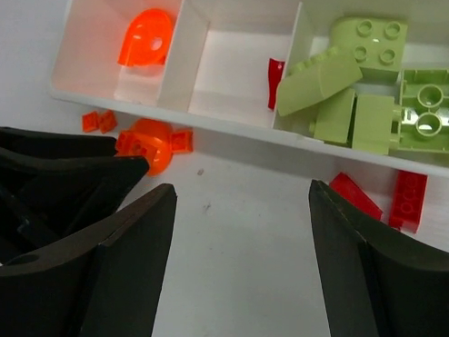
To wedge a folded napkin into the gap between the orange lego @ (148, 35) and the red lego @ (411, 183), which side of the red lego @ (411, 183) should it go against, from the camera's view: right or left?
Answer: left
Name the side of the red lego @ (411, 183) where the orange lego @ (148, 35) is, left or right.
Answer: left
